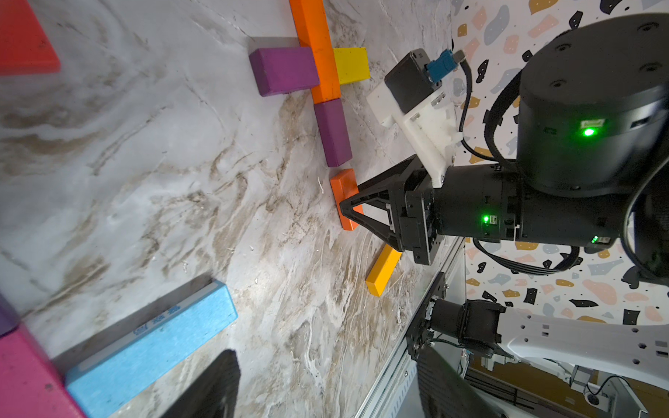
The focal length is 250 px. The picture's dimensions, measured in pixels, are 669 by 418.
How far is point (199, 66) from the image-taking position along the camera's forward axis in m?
0.167

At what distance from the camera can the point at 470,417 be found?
0.197ft

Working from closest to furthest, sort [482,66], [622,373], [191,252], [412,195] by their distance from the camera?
1. [191,252]
2. [412,195]
3. [622,373]
4. [482,66]

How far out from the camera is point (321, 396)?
0.282m

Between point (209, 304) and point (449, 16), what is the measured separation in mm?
654

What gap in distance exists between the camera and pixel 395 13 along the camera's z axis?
14.24 inches

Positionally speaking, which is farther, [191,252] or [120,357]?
[191,252]

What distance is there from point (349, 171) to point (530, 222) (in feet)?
0.538

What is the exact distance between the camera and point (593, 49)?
12.6cm

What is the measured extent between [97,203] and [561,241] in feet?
0.932

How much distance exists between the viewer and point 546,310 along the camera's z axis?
2.307 ft

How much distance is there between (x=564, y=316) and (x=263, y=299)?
86.1 cm

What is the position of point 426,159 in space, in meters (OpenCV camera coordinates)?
(0.072, -0.035, 0.197)

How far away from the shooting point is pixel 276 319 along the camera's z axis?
226 millimetres

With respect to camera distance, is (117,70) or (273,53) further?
(273,53)

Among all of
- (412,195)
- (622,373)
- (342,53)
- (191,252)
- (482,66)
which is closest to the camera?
(191,252)

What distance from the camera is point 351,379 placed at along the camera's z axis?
1.079 ft

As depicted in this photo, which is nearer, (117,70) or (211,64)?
(117,70)

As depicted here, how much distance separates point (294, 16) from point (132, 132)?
0.164m

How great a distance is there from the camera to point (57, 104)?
118 millimetres

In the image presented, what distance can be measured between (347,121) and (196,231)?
0.199 m

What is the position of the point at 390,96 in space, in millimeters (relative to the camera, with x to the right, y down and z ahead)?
(42, -80, 194)

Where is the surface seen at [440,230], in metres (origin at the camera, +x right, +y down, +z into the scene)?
(0.091, 0.018, 0.215)
